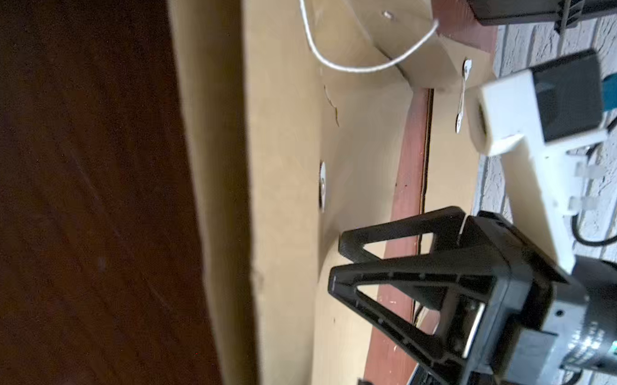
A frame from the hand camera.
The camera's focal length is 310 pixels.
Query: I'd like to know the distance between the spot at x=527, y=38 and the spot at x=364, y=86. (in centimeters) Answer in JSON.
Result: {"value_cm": 66.8}
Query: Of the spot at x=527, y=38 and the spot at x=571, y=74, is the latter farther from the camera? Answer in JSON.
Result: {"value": false}
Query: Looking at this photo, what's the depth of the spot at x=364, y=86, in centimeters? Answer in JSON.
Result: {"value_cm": 19.0}
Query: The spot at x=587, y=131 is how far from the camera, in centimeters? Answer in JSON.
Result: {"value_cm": 13.0}
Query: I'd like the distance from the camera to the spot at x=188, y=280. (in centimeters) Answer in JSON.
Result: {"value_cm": 11.6}
